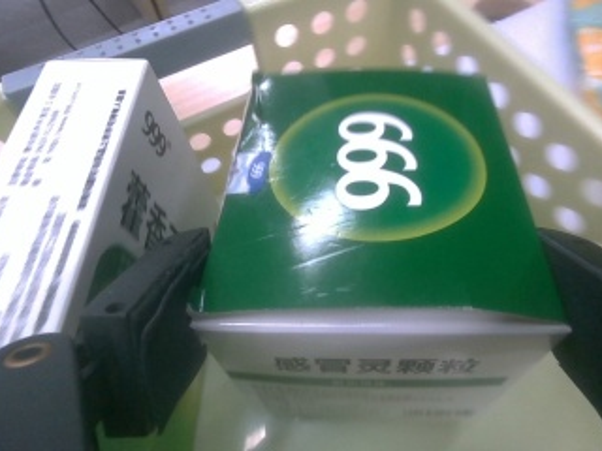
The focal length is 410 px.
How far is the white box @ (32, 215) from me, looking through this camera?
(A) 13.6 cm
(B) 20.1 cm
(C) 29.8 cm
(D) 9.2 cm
D
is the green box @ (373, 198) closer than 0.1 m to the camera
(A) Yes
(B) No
A
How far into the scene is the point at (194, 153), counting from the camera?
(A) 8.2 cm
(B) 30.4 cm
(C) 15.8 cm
C
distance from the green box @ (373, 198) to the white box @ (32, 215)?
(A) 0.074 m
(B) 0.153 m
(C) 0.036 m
A
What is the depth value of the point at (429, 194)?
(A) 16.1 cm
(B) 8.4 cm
B
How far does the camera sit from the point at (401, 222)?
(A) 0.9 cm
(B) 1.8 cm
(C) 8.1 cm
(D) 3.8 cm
C
